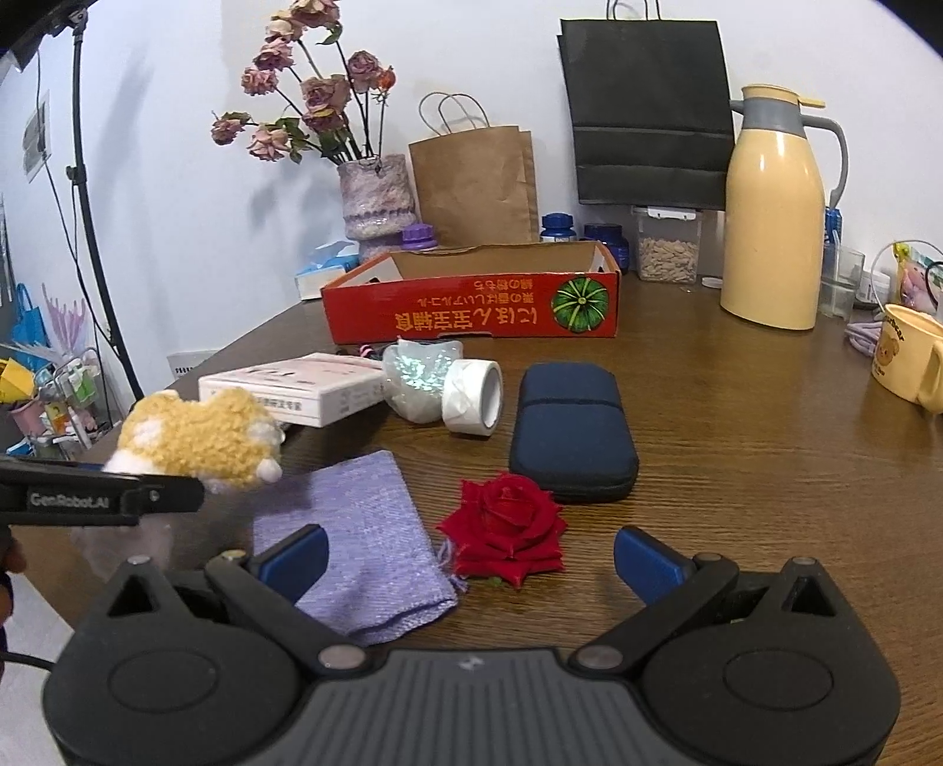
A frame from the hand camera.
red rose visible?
Yep
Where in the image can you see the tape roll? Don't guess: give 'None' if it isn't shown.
column 474, row 396
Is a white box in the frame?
Yep
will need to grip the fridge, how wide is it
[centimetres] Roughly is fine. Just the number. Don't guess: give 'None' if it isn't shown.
None
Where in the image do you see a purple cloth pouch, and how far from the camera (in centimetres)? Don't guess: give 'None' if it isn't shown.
column 360, row 530, 23 cm
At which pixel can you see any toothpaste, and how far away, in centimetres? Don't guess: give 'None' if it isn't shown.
None
